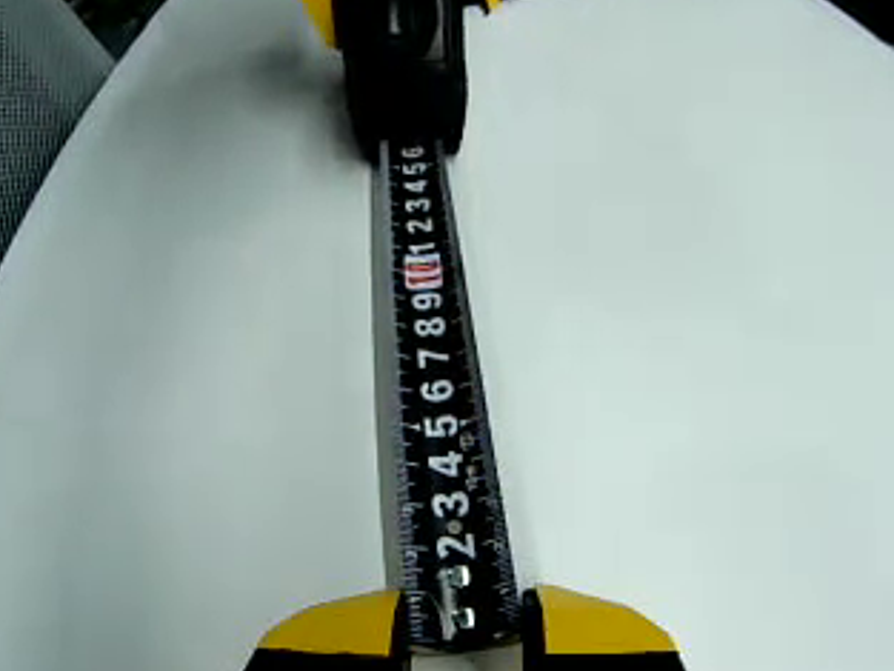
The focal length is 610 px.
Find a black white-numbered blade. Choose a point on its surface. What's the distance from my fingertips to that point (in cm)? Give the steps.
Where the fingertips would meet: at (485, 569), depth ≈ 12.5 cm
Black white-numbered blade: at (458, 583), depth ≈ 11.6 cm
Forward = object depth - fingertip depth = 11.6 - 12.5 = -0.9 cm
Right of the fingertips ≈ -0.6 cm
Down from the fingertips ≈ -0.1 cm
Total distance = √(forward² + right² + down²) = √((-0.9)² + (-0.6)² + (-0.1)²) = 1.1 cm
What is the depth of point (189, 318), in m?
0.177
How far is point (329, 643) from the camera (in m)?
0.080
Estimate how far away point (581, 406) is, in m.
0.158
